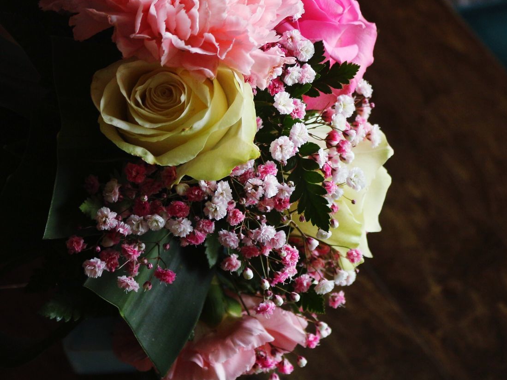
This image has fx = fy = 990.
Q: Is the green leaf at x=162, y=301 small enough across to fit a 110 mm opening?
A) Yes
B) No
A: A
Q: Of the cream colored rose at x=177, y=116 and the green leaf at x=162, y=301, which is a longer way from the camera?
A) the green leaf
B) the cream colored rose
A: A
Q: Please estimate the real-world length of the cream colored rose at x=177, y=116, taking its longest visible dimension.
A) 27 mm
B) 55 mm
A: B
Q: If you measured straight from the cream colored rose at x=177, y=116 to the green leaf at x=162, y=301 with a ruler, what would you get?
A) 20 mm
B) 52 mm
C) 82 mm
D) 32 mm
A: C
